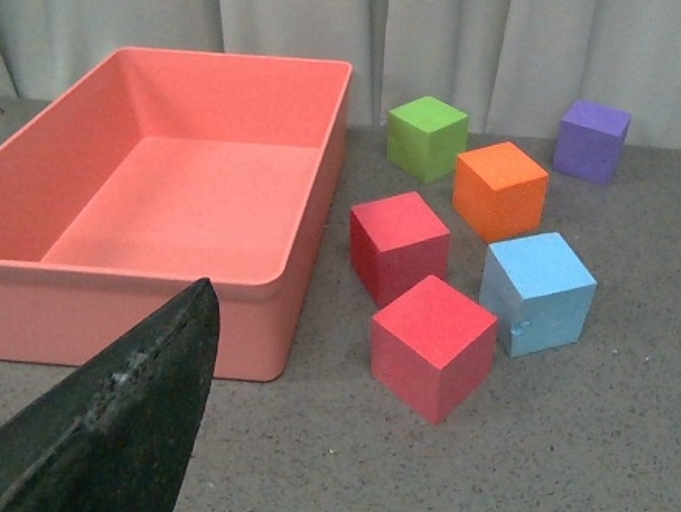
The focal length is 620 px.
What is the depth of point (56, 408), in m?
0.07
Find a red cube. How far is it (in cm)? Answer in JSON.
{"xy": [433, 335], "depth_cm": 38.7}
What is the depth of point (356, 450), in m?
0.38
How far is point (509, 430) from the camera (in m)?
0.40
